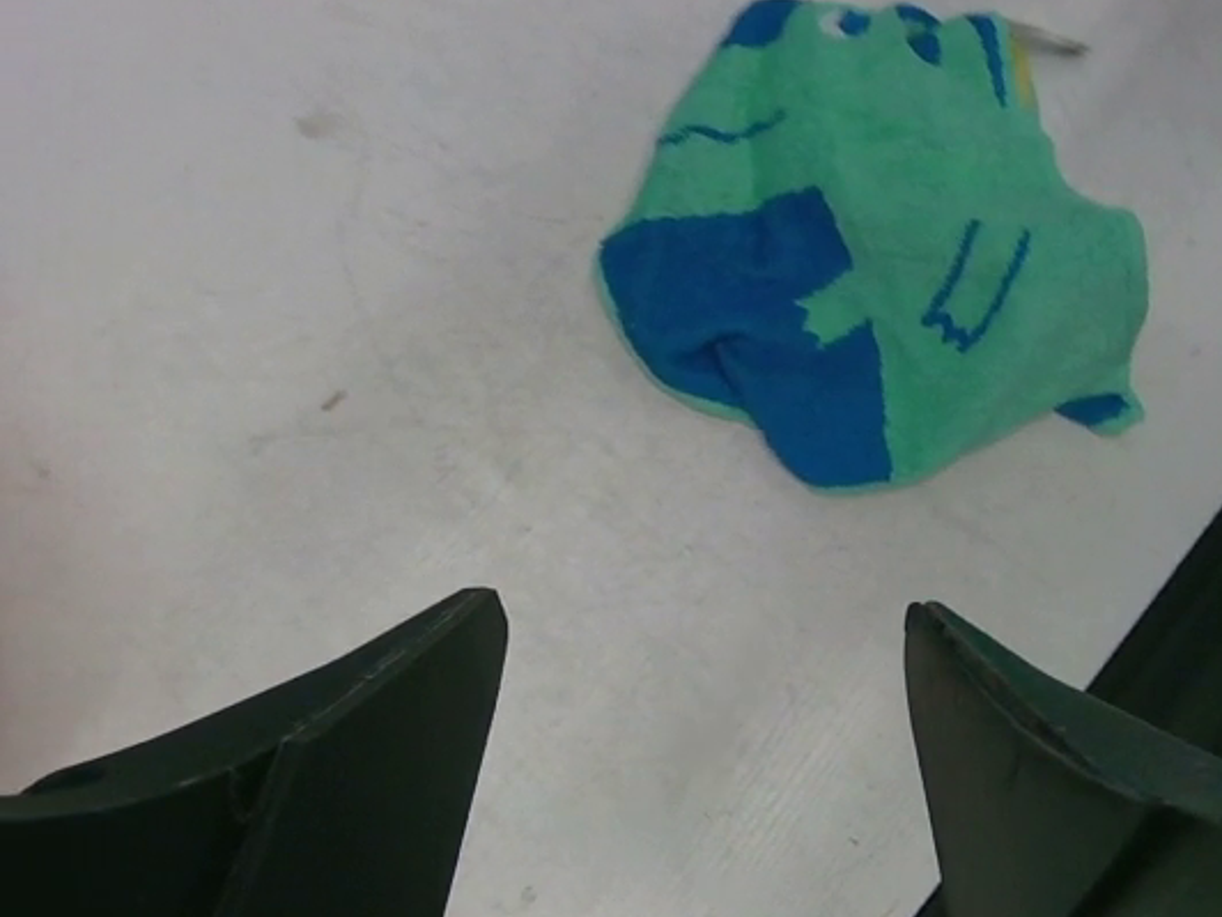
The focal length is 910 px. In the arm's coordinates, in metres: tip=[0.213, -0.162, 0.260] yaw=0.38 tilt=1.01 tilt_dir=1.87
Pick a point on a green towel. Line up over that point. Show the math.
Green towel: at (855, 263)
Going straight down, the gripper lands at: (662, 618)
Gap right in the image ~ 0.085 m
Gap up in the image ~ 0.161 m
Image right, in the arm's axes = (cos(yaw), sin(yaw)) = (cos(0.38), sin(0.38)) = (0.929, 0.371)
Image up, in the arm's axes = (-sin(yaw), cos(yaw)) = (-0.371, 0.929)
Move = gap right * image right + gap up * image up = 0.085 * (0.929, 0.371) + 0.161 * (-0.371, 0.929) = (0.019, 0.181) m
Target = tip + move = (0.213, -0.162) + (0.019, 0.181) = (0.232, 0.019) m
Length of the move = sqrt(0.019**2 + 0.181**2) = 0.182 m
Already lined up (within 0.02 m)? 0.182 >= 0.02, so no
